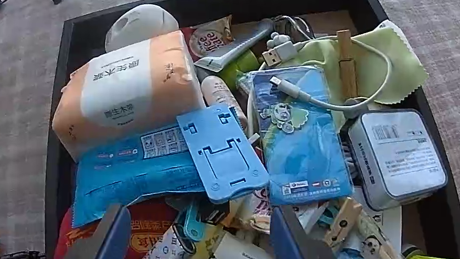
At which pixel can you see the big orange tissue pack, and how far away, in mm? (Use "missing" if it's out of view.)
=> (127, 91), 213 mm
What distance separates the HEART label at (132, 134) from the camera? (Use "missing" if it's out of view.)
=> missing
How about the blue phone stand, does it exceed 16 mm across? Answer yes or no. (Use "missing" if it's out of view.)
=> Yes
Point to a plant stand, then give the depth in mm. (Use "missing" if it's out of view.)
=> missing
